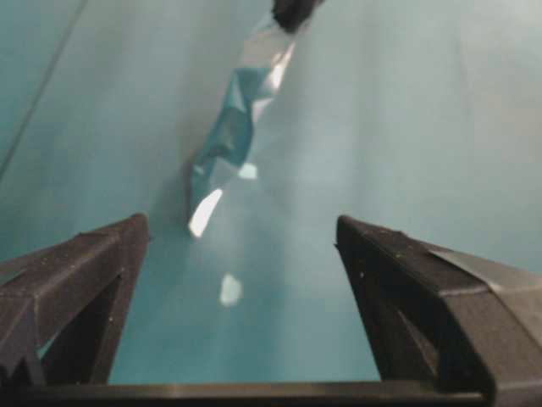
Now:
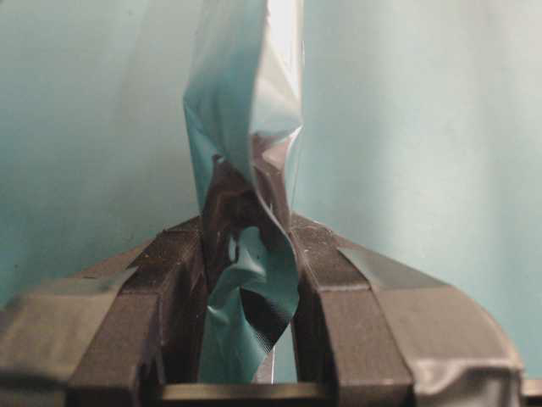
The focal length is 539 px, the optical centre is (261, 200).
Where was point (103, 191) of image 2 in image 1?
[156, 135]
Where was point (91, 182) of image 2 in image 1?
[149, 130]
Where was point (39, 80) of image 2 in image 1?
[121, 73]
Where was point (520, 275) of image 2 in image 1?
[368, 203]
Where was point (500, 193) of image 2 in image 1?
[366, 163]
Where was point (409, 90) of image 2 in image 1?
[326, 103]
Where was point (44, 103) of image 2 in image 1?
[124, 87]
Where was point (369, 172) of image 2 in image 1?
[297, 143]
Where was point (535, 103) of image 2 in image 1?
[397, 119]
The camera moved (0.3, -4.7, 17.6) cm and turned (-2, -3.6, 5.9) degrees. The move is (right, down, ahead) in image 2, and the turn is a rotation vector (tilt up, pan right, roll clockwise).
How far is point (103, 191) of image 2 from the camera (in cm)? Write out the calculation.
Same point in image 1: (156, 135)
Lens distortion: small
Without the rotation = (156, 135) rotated by (2, 3.6, -5.9) degrees = (183, 126)
Shift in x = 183 - 103 = 80 px
Pixels from centre = 183 - 261 = -78 px
Depth = (focal length * move right - pixels from centre * move ahead) / shift = (539 * 0.3 - (-78) * 17.6) / 80 = (161.7 - (-1372.8)) / 80 = 1534.5 / 80 = 19.2 cm
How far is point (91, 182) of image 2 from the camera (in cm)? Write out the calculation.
Same point in image 1: (149, 130)
Lens distortion: small
Without the rotation = (149, 130) rotated by (2, 3.6, -5.9) degrees = (176, 122)
Shift in x = 176 - 91 = 85 px
Pixels from centre = 176 - 261 = -85 px
Depth = (focal length * move right - pixels from centre * move ahead) / shift = (539 * 0.3 - (-85) * 17.6) / 85 = (161.7 - (-1496)) / 85 = 1657.7 / 85 = 19.5 cm
